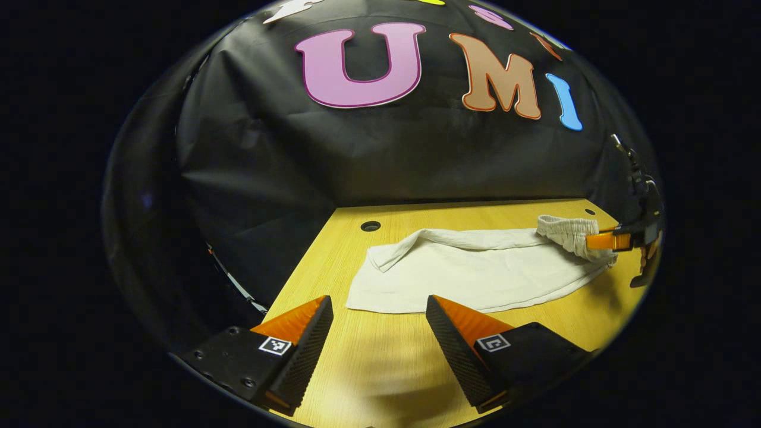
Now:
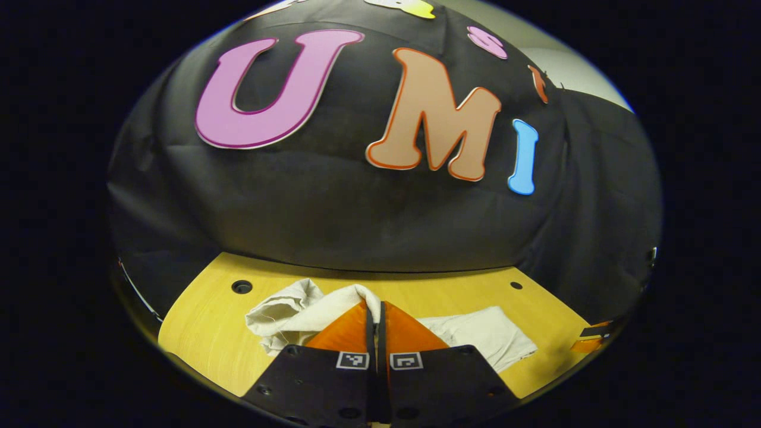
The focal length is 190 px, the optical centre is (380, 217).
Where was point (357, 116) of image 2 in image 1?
[447, 78]
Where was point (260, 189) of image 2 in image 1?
[388, 135]
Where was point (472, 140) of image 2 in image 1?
[524, 90]
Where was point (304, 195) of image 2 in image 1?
[424, 135]
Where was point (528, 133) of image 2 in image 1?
[560, 83]
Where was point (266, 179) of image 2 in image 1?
[392, 126]
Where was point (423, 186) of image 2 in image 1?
[500, 124]
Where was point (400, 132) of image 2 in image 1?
[478, 87]
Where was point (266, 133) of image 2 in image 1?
[388, 93]
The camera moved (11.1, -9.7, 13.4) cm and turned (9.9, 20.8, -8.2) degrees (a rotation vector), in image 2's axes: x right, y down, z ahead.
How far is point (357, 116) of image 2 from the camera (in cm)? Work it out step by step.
Same point in image 1: (447, 78)
Lens distortion: too large to triangulate
Depth ≈ 27.7 cm
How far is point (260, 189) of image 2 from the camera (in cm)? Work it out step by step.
Same point in image 1: (388, 135)
Lens distortion: too large to triangulate
Depth ≈ 29.6 cm
